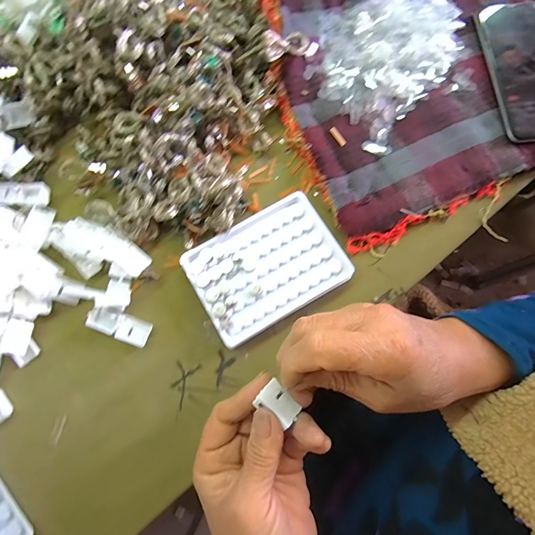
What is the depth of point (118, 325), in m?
0.303
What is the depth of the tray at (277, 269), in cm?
31.5
